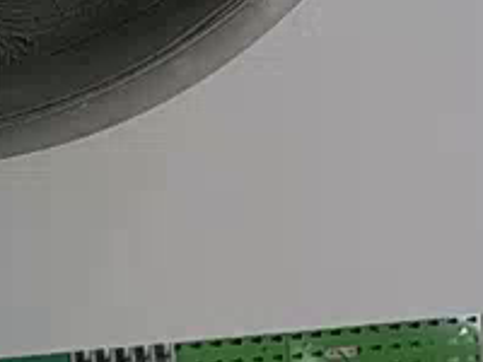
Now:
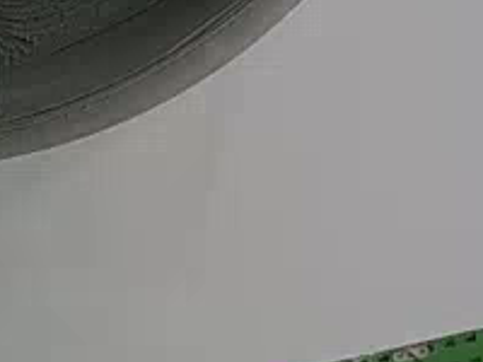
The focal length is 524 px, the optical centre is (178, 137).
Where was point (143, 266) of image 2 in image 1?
[123, 253]
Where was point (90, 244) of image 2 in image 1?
[88, 233]
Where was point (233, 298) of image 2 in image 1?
[182, 283]
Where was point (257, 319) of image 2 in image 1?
[197, 300]
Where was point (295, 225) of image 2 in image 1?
[233, 239]
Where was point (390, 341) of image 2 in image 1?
[286, 327]
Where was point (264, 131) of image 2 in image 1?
[221, 171]
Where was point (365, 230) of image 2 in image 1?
[281, 249]
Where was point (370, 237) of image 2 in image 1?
[284, 254]
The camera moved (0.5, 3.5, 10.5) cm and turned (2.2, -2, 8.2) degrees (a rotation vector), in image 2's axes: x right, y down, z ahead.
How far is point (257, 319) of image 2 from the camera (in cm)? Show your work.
In image 1: (197, 300)
Lens distortion: small
Without the rotation = (197, 300) rotated by (-2.2, 2, -8.2) degrees = (241, 317)
Parallax in x = 241 - 257 = -16 px
Pixels from centre = 241 - 178 = 63 px
Depth = (focal length * move right - pixels from centre * move ahead) / parallax = (524 * 0.5 - 63 * 10.5) / (-16) = (262 - 661.5) / (-16) = -399.5 / (-16) = 25.0 cm
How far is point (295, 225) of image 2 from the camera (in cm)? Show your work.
In image 1: (233, 239)
Lens distortion: small
Without the rotation = (233, 239) rotated by (-2.2, 2, -8.2) degrees = (268, 250)
Parallax in x = 268 - 295 = -27 px
Pixels from centre = 268 - 178 = 90 px
Depth = (focal length * move right - pixels from centre * move ahead) / parallax = (524 * 0.5 - 90 * 10.5) / (-27) = (262 - 945) / (-27) = -683 / (-27) = 25.3 cm
